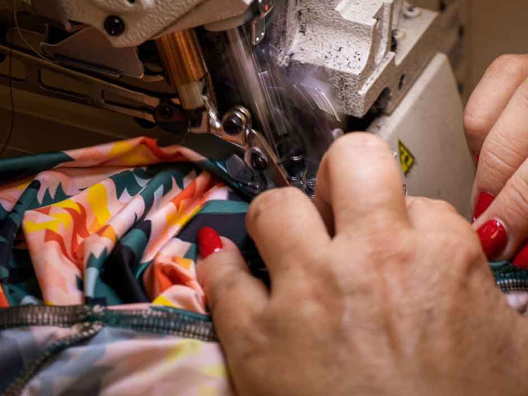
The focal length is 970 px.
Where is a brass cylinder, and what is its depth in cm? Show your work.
Pixel: (184, 66)
Endpoints: (174, 32), (196, 108)
Apparent size = √((196 - 174)² + (108 - 32)²) = 79 px
True size ≈ 3.5 cm
Distance from the camera = focal length × true size / apparent size = 970 × 3.5 / 79 = 43.0 cm
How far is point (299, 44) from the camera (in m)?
0.493
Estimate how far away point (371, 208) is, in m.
0.371
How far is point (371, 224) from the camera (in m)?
0.369
